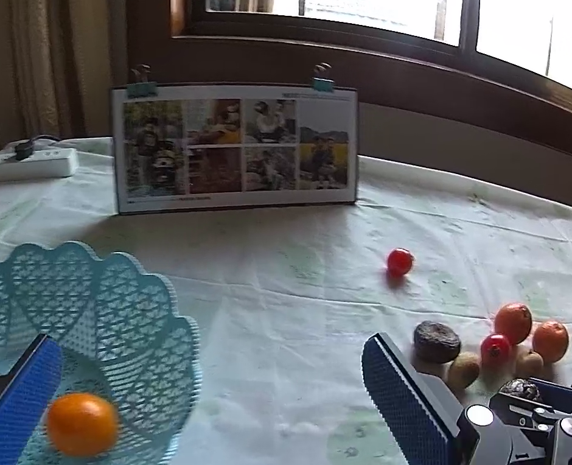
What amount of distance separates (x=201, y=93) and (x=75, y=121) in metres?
0.52

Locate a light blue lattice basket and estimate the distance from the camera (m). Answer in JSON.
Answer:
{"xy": [66, 260], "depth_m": 0.240}

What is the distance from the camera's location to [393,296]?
0.33 meters

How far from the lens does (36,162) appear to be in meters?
0.44

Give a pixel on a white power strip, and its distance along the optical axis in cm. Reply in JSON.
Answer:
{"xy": [21, 164], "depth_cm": 42.8}

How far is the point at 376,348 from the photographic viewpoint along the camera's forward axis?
4.19 inches

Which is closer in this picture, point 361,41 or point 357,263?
point 357,263

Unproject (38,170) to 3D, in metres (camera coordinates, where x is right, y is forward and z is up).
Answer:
(-0.346, 0.439, 0.090)

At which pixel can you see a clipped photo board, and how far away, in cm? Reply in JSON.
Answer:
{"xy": [237, 148], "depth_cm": 41.5}

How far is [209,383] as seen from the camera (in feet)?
0.75

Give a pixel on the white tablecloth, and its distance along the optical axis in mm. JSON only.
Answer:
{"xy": [273, 442], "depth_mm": 200}

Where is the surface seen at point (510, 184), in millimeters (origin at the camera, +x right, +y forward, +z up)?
(587, 835, 119)

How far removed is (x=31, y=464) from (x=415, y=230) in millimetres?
439

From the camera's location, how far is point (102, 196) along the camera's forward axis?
1.385 ft

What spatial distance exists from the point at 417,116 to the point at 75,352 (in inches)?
31.60

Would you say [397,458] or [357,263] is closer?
[397,458]

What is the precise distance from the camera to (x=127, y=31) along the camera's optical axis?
0.73 meters

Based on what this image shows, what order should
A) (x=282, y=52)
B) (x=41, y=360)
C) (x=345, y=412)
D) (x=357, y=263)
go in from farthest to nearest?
(x=282, y=52), (x=357, y=263), (x=345, y=412), (x=41, y=360)

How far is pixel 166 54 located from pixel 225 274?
2.152 ft

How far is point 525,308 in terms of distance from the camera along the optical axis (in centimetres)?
28.4

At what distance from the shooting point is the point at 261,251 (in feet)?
1.20
